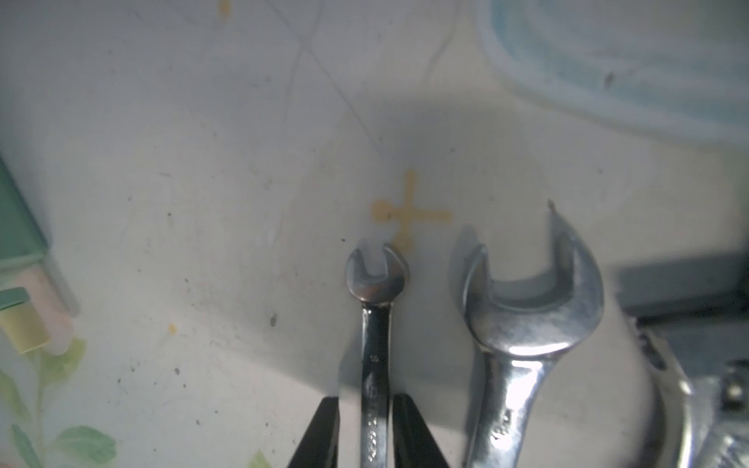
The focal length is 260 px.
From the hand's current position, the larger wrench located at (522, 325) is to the right.
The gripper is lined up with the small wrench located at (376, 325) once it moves 0.3 cm right and 2.6 cm up.
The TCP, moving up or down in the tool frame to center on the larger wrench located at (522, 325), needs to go 3.3 cm up.
